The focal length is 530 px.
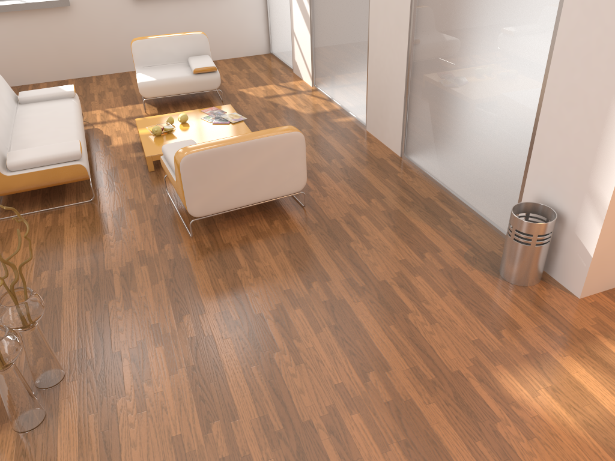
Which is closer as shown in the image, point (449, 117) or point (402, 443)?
point (402, 443)

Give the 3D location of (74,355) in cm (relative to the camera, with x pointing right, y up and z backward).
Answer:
(-126, -67, -287)

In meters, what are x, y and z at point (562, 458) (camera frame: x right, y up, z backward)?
(1.08, -0.97, -2.26)

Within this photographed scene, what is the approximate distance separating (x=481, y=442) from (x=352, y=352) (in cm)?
77

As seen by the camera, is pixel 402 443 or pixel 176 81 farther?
pixel 176 81

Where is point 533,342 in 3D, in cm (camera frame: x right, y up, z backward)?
(120, -60, -283)

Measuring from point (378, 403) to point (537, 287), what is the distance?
134 centimetres

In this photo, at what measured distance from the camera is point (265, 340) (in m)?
2.91

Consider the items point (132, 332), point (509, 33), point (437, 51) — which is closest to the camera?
point (132, 332)

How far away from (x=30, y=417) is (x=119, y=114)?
427 centimetres

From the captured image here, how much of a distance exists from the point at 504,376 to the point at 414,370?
0.44 meters

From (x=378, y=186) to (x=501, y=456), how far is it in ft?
8.13

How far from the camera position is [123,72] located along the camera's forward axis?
7451mm

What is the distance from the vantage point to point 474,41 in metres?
3.53

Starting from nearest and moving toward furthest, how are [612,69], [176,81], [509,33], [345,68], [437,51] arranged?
1. [612,69]
2. [509,33]
3. [437,51]
4. [345,68]
5. [176,81]

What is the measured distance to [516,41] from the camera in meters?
3.17

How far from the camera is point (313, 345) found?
287 cm

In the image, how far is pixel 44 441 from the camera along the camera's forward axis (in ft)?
7.93

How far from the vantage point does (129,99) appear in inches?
254

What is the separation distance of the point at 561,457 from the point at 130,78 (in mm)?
6739

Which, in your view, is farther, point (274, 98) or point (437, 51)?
point (274, 98)

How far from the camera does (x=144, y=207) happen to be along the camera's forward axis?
4.20m

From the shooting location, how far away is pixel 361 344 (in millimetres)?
2864
